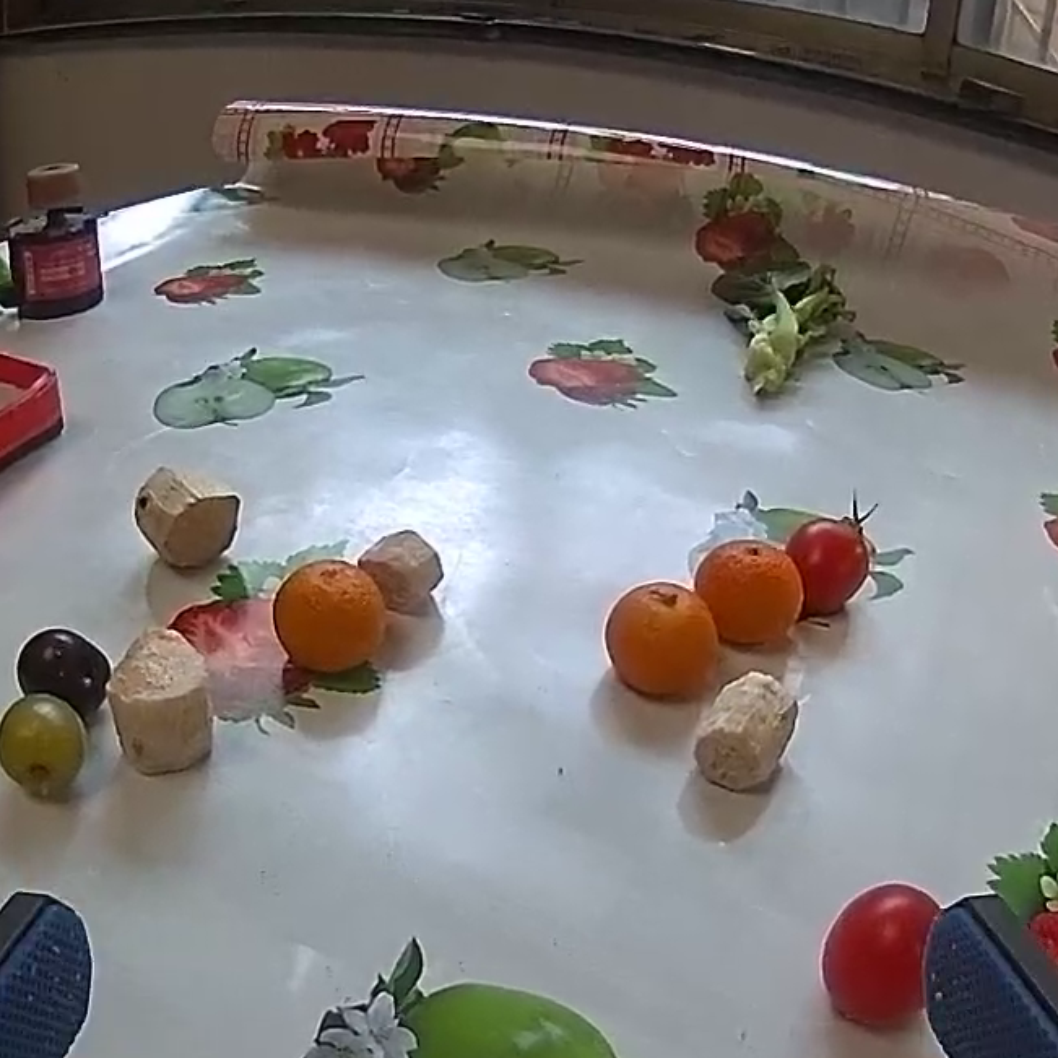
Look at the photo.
Question: Suppose the photo is turned upside down. Does the red tomato located at x=870, y=956 end up nearer the bottom than the small orange fruit located at x=662, y=641?
Answer: no

Question: From the point of view of a person staring straight into this camera, is the red tomato located at x=870, y=956 toward their right or left?
Answer: left

Question: If this photo were flipped left to right, would the red tomato located at x=870, y=956 appear to the left or right of the small orange fruit located at x=662, y=641?
Answer: left

